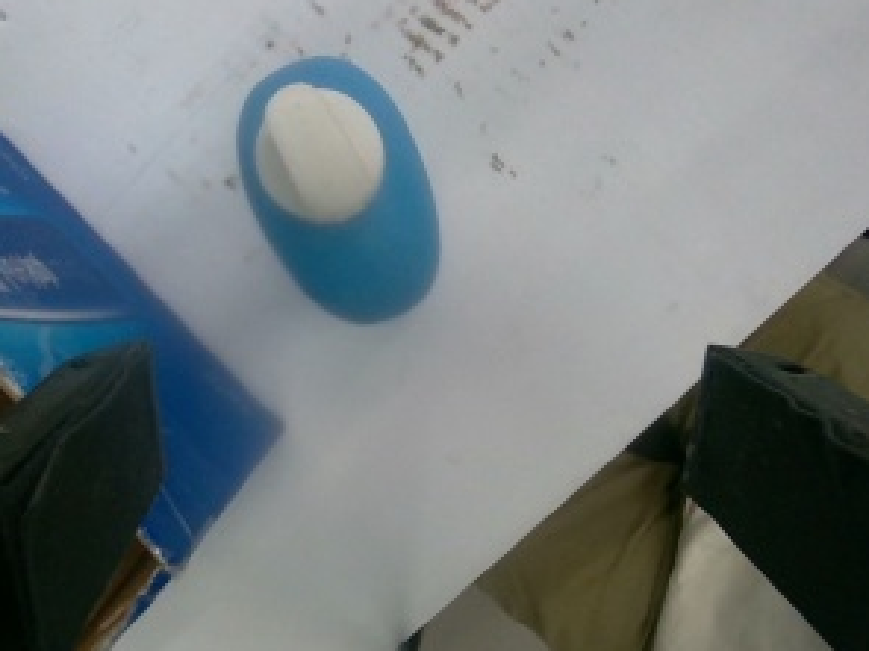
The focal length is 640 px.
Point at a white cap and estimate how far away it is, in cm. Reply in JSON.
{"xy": [319, 151], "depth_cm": 15.6}
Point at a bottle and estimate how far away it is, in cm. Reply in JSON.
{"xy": [343, 219], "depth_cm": 16.8}
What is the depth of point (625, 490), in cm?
50.0
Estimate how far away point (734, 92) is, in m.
0.333
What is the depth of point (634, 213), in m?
0.343
